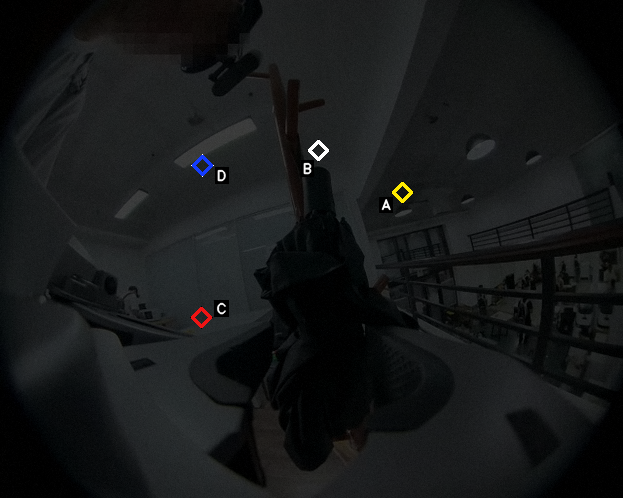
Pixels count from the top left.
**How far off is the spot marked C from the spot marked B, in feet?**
14.8 feet

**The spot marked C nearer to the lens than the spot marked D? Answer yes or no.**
No

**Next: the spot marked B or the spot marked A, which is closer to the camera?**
The spot marked B

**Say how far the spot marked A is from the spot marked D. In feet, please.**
20.1 feet

